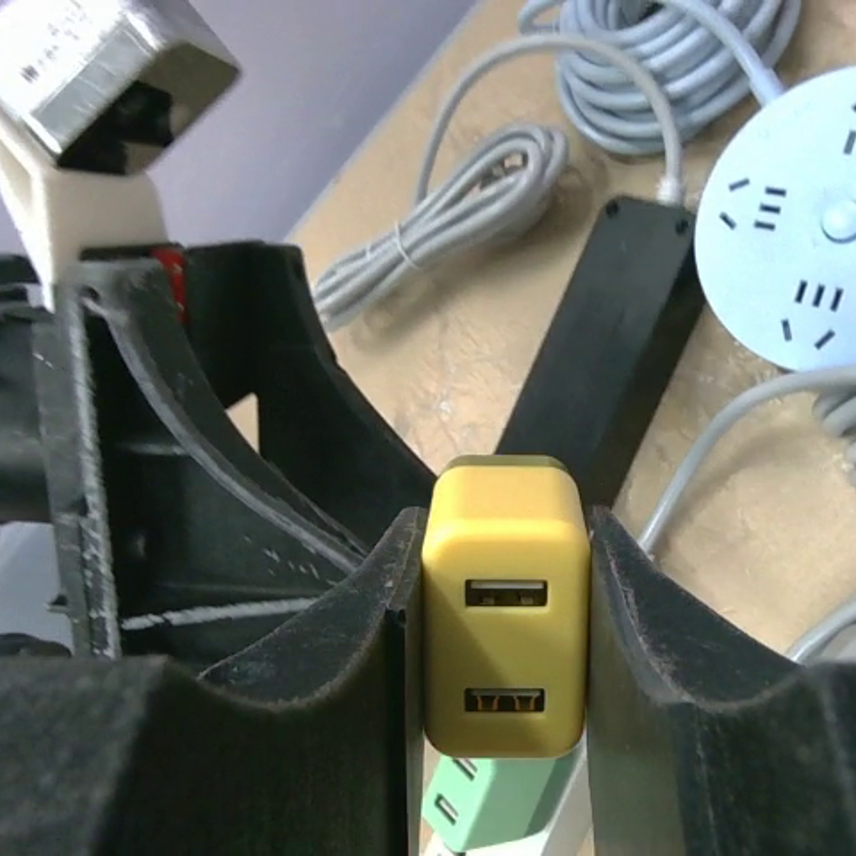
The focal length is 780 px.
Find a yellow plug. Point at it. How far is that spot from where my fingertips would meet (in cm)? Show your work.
Where the fingertips would meet: pixel (509, 520), depth ≈ 15.0 cm
Yellow plug: pixel (505, 557), depth ≈ 11.5 cm
Forward = object depth - fingertip depth = 11.5 - 15.0 = -3.5 cm
Right of the fingertips ≈ 0.0 cm
Down from the fingertips ≈ 0.2 cm
Straight-line distance = sqrt(forward^2 + right^2 + down^2) = sqrt((-3.5)^2 + 0.0^2 + 0.2^2) = 3.5 cm
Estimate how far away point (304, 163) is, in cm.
53.0
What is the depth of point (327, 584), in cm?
17.8
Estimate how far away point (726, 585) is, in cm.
30.4
